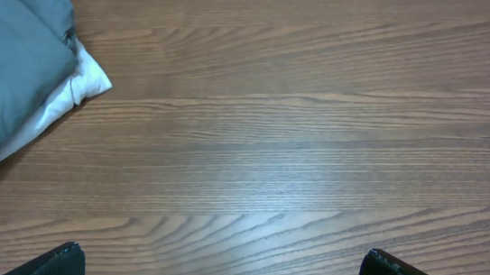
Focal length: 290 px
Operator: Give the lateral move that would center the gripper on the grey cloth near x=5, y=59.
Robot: Left 246 mm
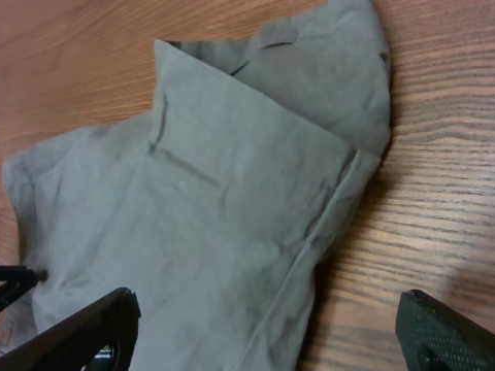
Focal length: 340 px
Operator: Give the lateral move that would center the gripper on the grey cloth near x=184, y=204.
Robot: Left 54 mm
